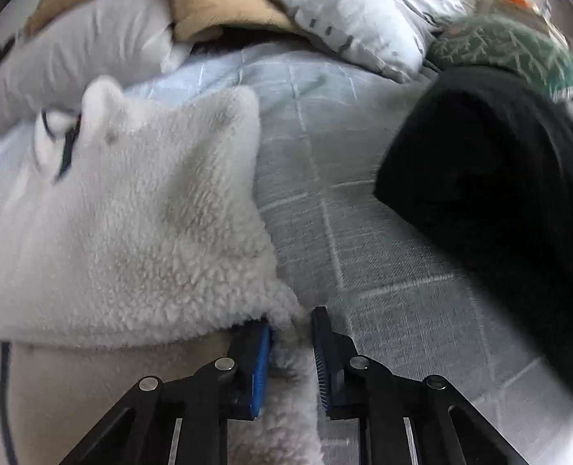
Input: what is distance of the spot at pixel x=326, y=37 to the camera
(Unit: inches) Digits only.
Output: 11.7
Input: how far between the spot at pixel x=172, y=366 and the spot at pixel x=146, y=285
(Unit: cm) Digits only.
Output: 4.3
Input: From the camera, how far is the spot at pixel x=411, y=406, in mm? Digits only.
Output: 58
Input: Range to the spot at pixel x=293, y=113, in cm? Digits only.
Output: 22.7
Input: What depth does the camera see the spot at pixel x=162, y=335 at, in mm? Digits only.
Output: 100
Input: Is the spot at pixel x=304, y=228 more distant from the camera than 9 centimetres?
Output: yes
